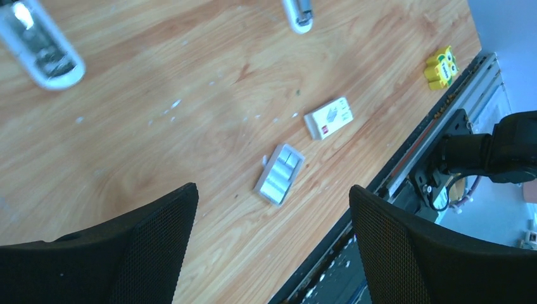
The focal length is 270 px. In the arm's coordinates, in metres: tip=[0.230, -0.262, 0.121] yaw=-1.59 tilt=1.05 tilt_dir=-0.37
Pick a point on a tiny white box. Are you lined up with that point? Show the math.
Tiny white box: pixel (330, 116)
Going straight down, the gripper lands at: (207, 182)
Error right in the picture ≈ 0.132 m
Error up in the picture ≈ 0.075 m
Picture right, in the arm's axes = (cos(yaw), sin(yaw)) = (cos(-1.59), sin(-1.59)) = (-0.019, -1.000)
Picture up, in the arm's axes = (-sin(yaw), cos(yaw)) = (1.000, -0.019)
Move = error right · picture right + error up · picture up = 0.132 · (-0.019, -1.000) + 0.075 · (1.000, -0.019) = (0.072, -0.133) m
Goal = tip + move = (0.230, -0.262) + (0.072, -0.133) = (0.302, -0.395) m
Distance to move = √(0.072² + (-0.133)²) = 0.151 m
Lined up (within 0.02 m)? 0.151 ≥ 0.02, so no
